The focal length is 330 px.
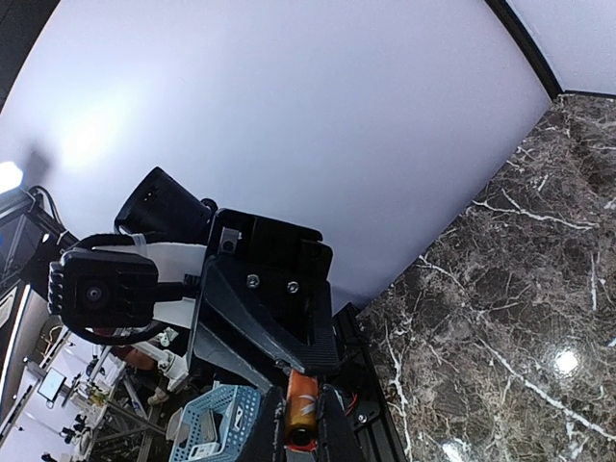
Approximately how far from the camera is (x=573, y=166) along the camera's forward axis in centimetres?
42.7

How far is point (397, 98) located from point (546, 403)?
1.851 feet

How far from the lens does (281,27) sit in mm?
520

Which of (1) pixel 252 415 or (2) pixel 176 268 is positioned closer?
(2) pixel 176 268

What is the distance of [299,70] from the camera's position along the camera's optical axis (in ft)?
1.814

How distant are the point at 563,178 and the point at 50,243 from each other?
3.661ft

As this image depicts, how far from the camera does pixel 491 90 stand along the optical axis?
58.8cm

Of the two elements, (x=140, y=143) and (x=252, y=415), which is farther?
(x=252, y=415)

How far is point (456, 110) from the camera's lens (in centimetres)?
59.9

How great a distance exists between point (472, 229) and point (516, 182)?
13.0cm

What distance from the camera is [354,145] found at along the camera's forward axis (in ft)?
2.005

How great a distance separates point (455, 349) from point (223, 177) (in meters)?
0.504

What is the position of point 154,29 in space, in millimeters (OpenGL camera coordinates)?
(-268, 375, -491)

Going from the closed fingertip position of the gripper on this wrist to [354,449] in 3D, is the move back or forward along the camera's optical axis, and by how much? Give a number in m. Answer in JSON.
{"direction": "back", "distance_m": 0.033}

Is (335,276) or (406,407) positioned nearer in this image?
(406,407)

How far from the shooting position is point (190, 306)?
0.576ft

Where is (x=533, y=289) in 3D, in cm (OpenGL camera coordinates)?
(33.6, -8.2, -38.5)

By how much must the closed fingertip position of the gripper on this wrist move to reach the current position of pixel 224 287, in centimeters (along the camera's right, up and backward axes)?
(-3.4, 2.7, -5.2)

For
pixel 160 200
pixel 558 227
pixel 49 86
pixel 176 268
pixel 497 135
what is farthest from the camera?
pixel 497 135

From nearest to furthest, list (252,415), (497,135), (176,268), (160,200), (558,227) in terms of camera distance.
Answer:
(176,268) < (160,200) < (558,227) < (497,135) < (252,415)

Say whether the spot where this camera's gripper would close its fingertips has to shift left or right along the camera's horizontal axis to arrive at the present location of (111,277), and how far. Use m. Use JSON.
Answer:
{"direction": "left", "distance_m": 0.089}

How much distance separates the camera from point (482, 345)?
1.324 ft

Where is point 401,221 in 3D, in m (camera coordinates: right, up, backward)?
(0.214, 0.021, -0.665)

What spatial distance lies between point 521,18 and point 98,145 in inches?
36.76

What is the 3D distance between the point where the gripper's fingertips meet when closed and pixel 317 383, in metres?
0.011

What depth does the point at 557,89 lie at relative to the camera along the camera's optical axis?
56.1cm

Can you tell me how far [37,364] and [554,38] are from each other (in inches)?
160.19
